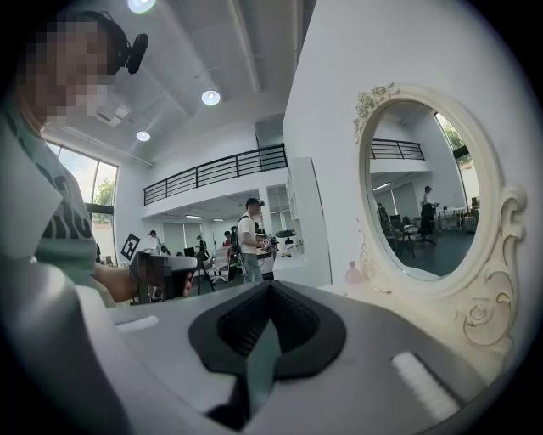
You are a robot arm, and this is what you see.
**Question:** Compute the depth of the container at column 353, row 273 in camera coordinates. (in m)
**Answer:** roughly 0.56 m

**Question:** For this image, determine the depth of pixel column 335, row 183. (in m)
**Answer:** roughly 0.85 m

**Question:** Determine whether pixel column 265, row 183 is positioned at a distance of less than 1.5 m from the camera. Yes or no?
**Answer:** no

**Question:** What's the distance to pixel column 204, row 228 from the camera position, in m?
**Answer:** roughly 6.34 m

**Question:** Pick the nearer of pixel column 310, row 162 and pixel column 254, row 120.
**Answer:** pixel column 310, row 162

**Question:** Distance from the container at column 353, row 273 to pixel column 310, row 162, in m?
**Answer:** roughly 1.14 m

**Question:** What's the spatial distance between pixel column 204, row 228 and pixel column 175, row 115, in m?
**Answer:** roughly 5.40 m

